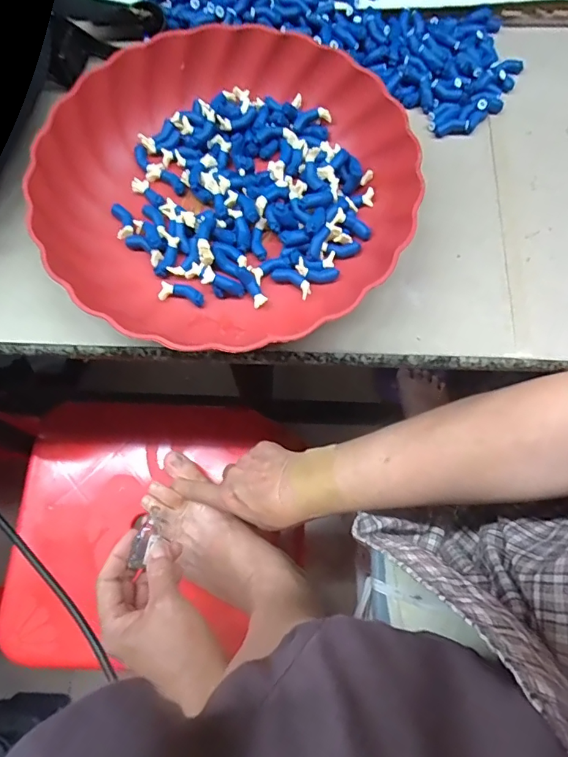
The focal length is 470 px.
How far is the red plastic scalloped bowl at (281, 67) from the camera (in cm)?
32.3
